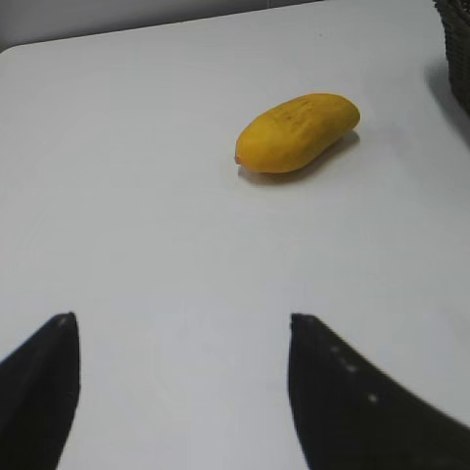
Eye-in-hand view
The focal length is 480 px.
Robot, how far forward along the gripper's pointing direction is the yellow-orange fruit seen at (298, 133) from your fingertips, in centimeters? 31.4 cm.
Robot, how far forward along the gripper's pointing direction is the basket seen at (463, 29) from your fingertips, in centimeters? 32.6 cm.
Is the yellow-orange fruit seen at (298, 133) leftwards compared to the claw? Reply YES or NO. NO.
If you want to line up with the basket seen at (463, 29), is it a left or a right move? Right.
